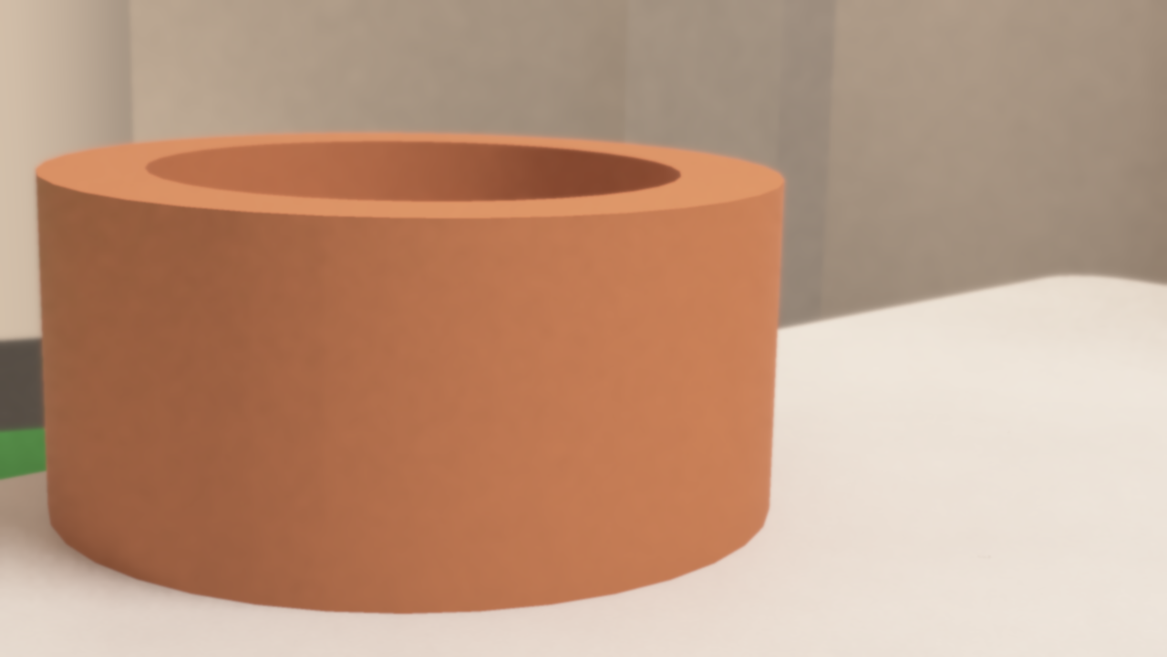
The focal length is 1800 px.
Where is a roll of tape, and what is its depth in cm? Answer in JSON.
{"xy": [407, 365], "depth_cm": 21.0}
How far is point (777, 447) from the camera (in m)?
0.296
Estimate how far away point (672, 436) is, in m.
0.226
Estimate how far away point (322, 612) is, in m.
0.216
